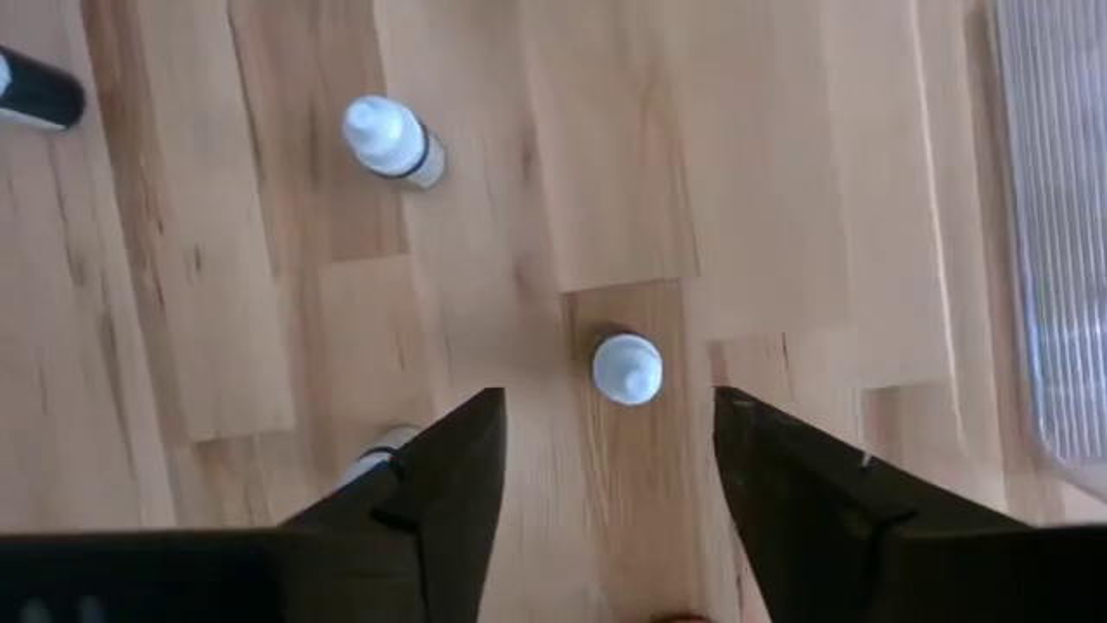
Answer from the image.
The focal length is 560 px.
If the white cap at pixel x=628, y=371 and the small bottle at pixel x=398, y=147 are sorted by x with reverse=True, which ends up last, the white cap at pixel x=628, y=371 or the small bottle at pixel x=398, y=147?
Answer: the small bottle
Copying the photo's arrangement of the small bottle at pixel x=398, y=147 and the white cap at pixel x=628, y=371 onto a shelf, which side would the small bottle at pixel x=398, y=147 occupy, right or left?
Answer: left
